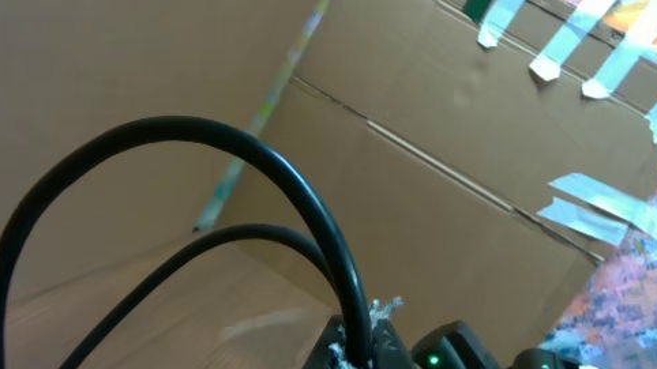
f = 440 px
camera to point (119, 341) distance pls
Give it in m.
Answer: Roughly 0.70 meters.
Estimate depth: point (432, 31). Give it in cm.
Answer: Roughly 94 centimeters.
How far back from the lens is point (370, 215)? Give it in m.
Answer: Roughly 1.03 meters.
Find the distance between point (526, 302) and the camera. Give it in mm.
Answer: Roughly 952 millimeters.
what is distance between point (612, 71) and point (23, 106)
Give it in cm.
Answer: Roughly 98 centimeters.
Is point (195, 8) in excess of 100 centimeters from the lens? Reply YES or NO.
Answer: NO.
